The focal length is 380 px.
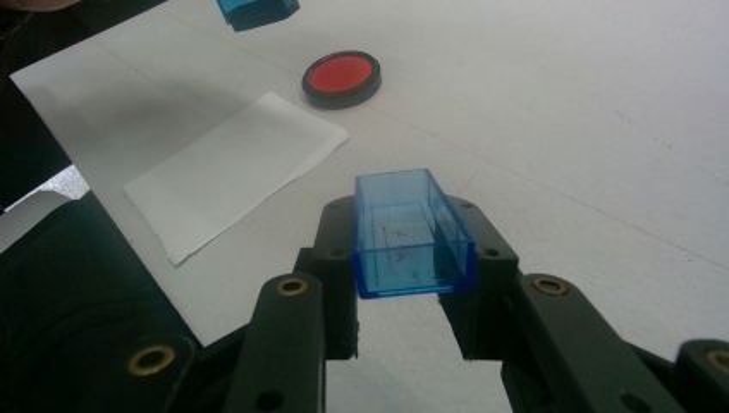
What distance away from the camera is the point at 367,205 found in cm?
12.2

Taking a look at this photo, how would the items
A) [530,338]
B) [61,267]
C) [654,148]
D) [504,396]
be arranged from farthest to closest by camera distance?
[61,267] > [654,148] > [504,396] > [530,338]

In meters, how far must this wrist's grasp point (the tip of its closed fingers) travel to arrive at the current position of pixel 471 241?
0.039

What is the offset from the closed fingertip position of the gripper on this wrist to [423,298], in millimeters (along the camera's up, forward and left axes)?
(-42, 85, -23)

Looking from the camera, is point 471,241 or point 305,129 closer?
point 471,241

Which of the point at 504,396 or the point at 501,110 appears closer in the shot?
the point at 504,396

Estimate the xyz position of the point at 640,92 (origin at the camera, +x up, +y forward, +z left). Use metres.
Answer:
(0.080, 0.262, -0.195)

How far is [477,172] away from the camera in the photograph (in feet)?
0.797

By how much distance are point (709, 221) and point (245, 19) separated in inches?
11.72

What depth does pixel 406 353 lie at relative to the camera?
181 millimetres

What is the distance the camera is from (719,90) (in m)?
0.250

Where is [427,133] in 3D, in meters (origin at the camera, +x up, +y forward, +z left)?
(0.053, 0.274, -0.046)

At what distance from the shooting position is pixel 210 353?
63mm

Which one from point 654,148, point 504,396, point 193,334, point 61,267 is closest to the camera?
point 504,396

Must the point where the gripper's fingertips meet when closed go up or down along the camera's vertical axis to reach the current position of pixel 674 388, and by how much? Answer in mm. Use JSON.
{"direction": "down", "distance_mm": 22}

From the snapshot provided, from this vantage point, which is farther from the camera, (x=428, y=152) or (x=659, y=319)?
(x=428, y=152)

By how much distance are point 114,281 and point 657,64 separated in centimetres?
41.3

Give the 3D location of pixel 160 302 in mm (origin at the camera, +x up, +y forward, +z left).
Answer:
(-59, 227, 124)

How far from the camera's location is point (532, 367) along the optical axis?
63mm

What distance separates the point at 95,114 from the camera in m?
0.374

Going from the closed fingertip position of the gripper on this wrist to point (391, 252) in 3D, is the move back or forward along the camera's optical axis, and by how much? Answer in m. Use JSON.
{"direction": "back", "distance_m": 0.033}

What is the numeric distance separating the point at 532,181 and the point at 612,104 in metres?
0.094

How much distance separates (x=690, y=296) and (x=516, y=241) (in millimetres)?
79

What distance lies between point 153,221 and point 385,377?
198 mm

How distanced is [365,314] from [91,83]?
1.390 ft

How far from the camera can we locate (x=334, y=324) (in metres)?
0.079

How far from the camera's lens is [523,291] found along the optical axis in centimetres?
6.9
